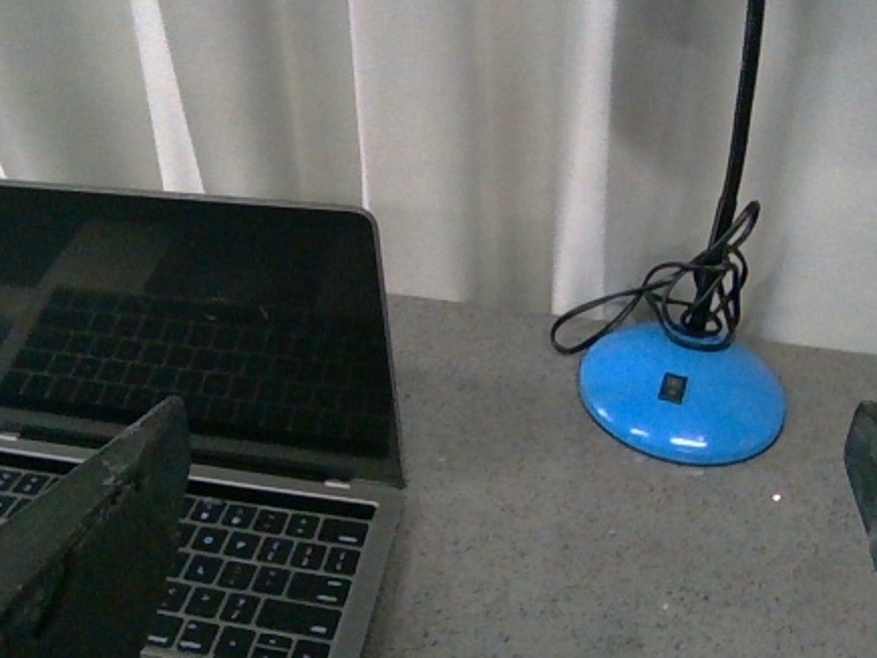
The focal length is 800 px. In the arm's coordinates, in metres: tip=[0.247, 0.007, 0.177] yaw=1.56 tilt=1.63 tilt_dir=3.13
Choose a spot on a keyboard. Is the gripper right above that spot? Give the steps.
Keyboard: pixel (264, 568)
Going straight down, the gripper lands: below the picture
Gap right in the picture ≈ -0.110 m
Gap up in the picture ≈ 0.224 m
Picture right, in the arm's axes = (cos(yaw), sin(yaw)) = (cos(1.56), sin(1.56)) = (0.011, 1.000)
Picture up, in the arm's axes = (-sin(yaw), cos(yaw)) = (-1.000, 0.011)
Move = gap right · picture right + gap up · picture up = -0.110 · (0.011, 1.000) + 0.224 · (-1.000, 0.011) = (-0.225, -0.108) m
Target = tip + move = (0.247, 0.007) + (-0.225, -0.108) = (0.022, -0.101) m
Length of the move = √((-0.225)² + (-0.108)²) = 0.250 m
Lined up (within 0.02 m)? 0.250 ≥ 0.02, so no
